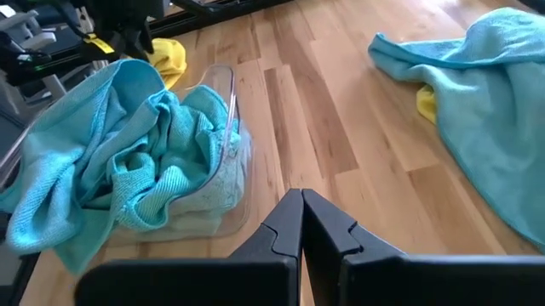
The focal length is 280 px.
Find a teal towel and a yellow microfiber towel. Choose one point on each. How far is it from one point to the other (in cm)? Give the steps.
Teal towel: pixel (122, 145), depth ≈ 25.5 cm
Yellow microfiber towel: pixel (167, 59), depth ≈ 48.7 cm
Offset across the image ≈ 16.8 cm
Depth offset = 48.7 - 25.5 = 23.2 cm
Total distance = √(offset across the image² + depth offset²) = √(16.8² + 23.2²) = 28.6 cm
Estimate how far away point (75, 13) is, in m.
0.552
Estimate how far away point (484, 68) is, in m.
0.315
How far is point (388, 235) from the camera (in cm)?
26.2
